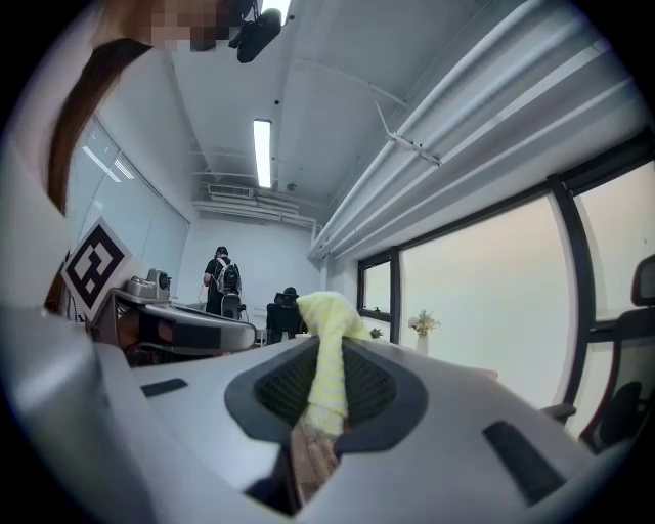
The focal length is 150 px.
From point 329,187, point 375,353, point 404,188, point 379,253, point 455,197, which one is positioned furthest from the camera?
point 329,187

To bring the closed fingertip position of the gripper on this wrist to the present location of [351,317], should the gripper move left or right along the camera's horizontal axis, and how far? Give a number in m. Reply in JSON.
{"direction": "right", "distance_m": 0.023}

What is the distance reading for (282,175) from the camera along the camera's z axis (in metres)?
2.794

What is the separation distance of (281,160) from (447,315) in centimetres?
325.0

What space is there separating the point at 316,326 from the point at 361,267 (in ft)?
8.870

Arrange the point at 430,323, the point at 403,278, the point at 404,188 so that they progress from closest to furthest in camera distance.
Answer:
the point at 430,323 < the point at 404,188 < the point at 403,278

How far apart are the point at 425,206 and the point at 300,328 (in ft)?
6.690

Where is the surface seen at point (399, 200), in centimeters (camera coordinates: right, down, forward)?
(64.2, -58.0, 132.1)

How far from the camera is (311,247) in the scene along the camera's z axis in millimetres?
3109

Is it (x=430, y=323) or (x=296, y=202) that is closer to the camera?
(x=430, y=323)

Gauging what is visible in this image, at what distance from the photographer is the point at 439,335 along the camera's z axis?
1180mm

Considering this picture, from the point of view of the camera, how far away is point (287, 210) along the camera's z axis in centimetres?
332.2

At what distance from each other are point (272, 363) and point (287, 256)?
361.5 cm

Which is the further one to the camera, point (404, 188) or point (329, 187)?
point (329, 187)

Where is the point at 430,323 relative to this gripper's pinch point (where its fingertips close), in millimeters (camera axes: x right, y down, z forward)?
(582, 304, 665)

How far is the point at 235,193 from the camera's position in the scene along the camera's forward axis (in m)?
2.792

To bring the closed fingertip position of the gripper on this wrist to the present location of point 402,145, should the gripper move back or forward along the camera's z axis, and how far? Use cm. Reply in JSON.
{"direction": "forward", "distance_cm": 65.0}

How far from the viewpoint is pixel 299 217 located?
3376 millimetres

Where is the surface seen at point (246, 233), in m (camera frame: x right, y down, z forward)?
(-2.013, -0.674, 3.392)

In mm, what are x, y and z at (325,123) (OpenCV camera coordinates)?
(-67, -1943, 1739)

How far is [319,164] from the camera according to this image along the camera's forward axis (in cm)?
250.8

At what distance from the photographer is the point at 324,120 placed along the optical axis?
169.2cm

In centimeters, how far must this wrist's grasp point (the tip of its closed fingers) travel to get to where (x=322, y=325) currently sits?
0.7

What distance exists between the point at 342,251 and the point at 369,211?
1.492 metres

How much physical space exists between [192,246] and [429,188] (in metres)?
4.424

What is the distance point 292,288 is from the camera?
2061 mm

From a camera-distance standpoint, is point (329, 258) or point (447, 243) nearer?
point (447, 243)
